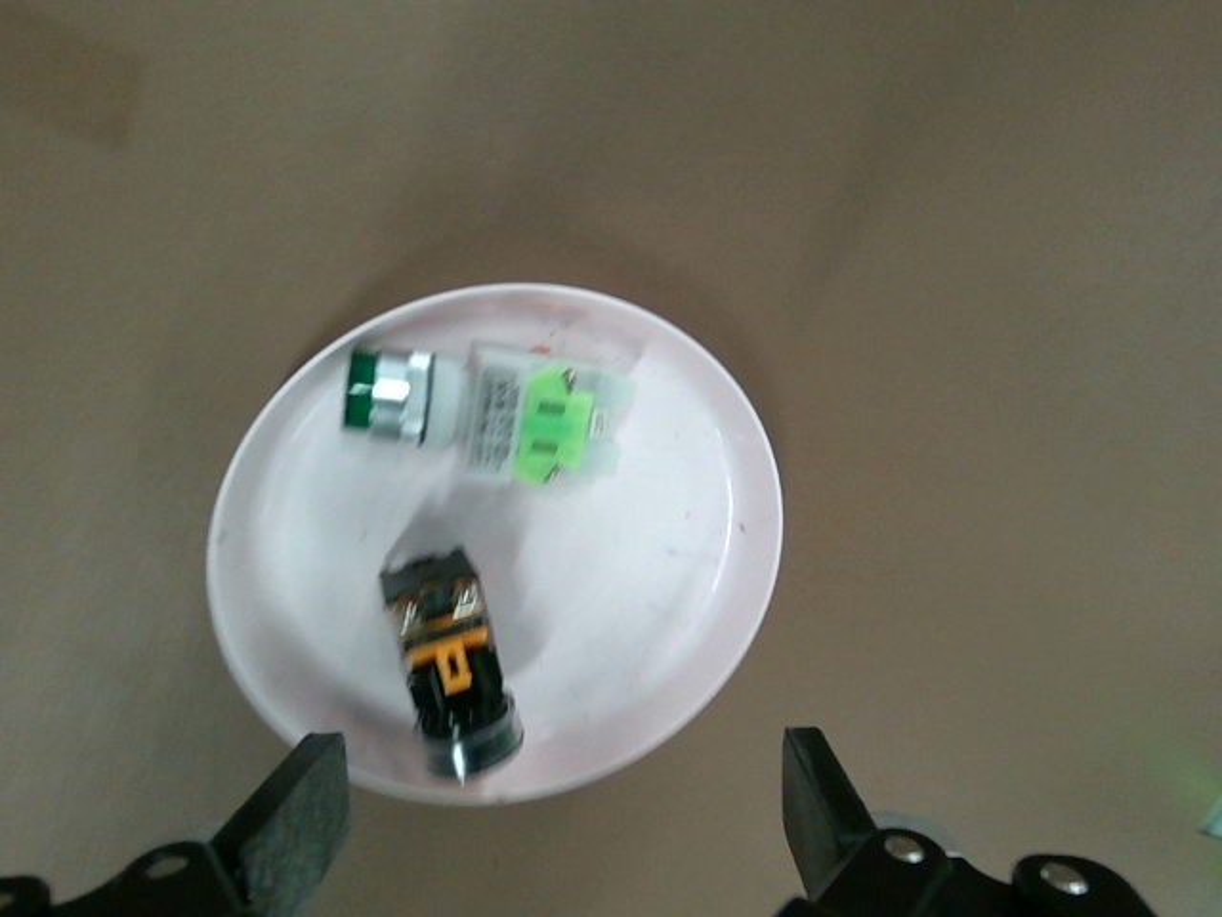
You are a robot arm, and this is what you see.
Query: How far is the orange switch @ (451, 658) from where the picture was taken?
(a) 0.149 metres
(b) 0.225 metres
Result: (b)
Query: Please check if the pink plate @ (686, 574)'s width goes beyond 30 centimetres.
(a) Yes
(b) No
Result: (b)
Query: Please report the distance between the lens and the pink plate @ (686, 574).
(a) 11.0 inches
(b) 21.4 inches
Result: (a)
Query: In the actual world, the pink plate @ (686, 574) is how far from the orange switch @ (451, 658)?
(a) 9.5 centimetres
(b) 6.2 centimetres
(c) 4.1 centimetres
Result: (a)
